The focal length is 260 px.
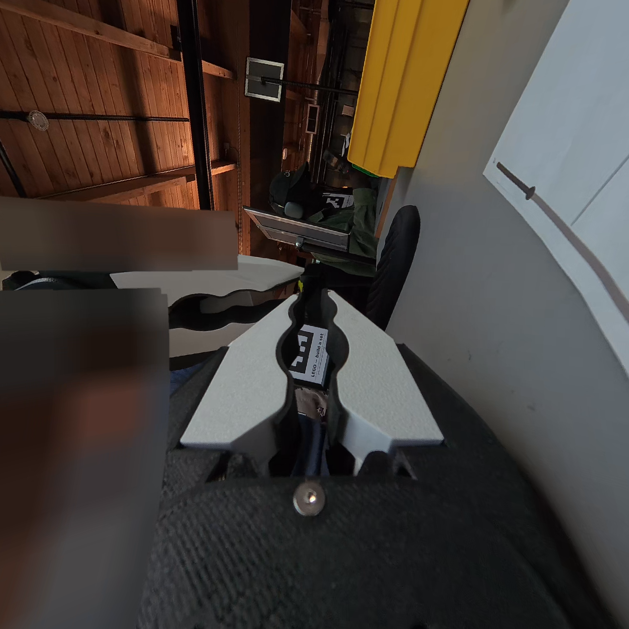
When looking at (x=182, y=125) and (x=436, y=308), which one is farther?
(x=182, y=125)

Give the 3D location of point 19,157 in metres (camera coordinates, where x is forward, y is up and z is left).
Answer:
(2.050, 1.223, 2.292)

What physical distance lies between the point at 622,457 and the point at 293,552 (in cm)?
7.0

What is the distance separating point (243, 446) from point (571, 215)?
11.7 centimetres

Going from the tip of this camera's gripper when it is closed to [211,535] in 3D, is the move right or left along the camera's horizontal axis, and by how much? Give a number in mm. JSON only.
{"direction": "left", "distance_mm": 16}

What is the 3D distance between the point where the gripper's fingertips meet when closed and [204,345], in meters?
0.079

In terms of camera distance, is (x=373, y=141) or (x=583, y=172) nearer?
(x=583, y=172)

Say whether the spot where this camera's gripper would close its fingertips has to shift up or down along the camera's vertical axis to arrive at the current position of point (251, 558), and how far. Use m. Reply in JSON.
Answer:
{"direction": "down", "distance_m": 0.053}

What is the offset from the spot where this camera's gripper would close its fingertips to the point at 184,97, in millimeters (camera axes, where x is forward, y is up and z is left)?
(3455, 2955, 1770)

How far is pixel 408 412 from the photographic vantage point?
0.071 meters

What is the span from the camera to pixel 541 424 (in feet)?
0.251

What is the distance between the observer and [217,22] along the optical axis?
12.666 ft

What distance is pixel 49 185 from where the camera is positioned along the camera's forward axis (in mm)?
2296

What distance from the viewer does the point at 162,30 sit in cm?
301.9

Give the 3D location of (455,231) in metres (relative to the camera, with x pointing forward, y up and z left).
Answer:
(0.177, 0.056, -0.095)

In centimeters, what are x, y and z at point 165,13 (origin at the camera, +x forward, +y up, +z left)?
(301.1, 343.4, 169.5)

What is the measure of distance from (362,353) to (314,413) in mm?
312

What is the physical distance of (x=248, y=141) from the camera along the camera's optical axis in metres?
4.716

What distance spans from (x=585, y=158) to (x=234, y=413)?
0.428 ft

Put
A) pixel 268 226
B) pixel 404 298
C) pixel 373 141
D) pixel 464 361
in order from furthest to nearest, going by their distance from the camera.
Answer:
pixel 268 226, pixel 373 141, pixel 404 298, pixel 464 361

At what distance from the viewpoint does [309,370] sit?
3.128 feet

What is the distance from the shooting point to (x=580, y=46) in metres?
0.097

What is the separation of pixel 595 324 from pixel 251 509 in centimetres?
9.2

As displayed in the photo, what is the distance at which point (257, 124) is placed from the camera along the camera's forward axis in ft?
14.876

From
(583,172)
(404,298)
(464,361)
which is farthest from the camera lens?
(404,298)

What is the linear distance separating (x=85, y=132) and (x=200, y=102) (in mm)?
1414
